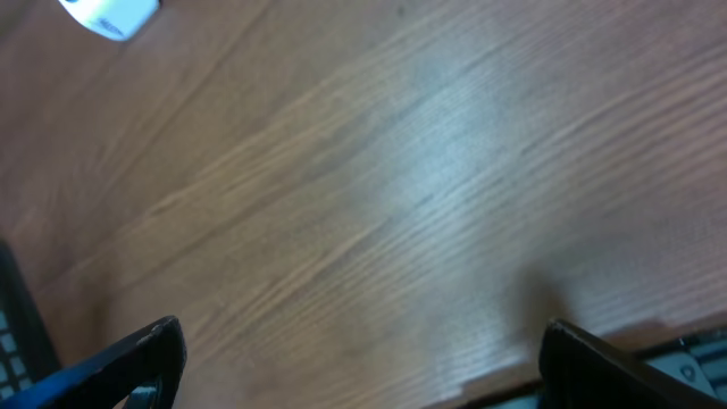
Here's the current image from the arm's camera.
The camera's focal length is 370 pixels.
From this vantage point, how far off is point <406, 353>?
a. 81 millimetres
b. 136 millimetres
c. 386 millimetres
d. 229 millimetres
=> c. 386 millimetres
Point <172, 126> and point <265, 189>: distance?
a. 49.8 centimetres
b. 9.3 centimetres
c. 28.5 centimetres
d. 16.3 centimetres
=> d. 16.3 centimetres
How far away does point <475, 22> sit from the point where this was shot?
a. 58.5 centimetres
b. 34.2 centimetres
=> b. 34.2 centimetres
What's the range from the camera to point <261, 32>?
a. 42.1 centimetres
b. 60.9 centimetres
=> a. 42.1 centimetres
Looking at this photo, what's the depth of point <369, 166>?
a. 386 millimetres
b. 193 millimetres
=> a. 386 millimetres
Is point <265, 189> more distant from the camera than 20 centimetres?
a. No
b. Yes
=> b. Yes
